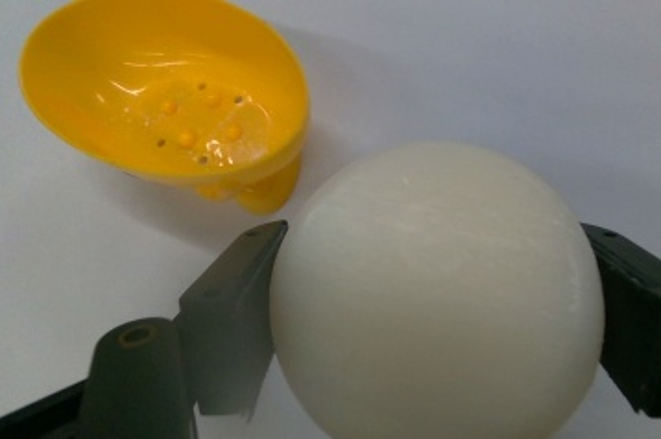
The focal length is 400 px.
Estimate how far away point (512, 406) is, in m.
0.070
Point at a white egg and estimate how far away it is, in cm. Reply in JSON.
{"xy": [436, 308], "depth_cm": 7.1}
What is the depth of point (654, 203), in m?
0.165
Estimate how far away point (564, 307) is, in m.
0.072
